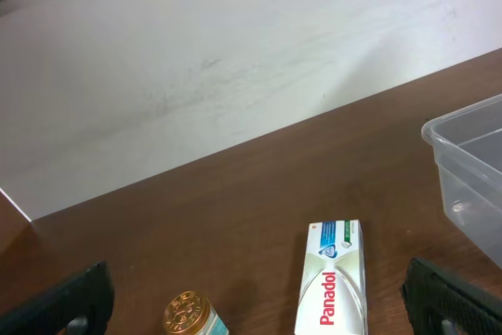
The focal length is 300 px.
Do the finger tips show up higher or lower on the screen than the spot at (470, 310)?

Higher.

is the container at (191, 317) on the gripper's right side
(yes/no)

No.

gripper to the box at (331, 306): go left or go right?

Right.

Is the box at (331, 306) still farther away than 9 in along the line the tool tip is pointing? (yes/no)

No.

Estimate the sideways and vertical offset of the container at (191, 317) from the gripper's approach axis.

Left: 0.052 m, down: 0.131 m.

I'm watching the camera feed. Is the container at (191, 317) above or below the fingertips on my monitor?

Below.

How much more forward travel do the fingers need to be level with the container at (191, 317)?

0.085 m.

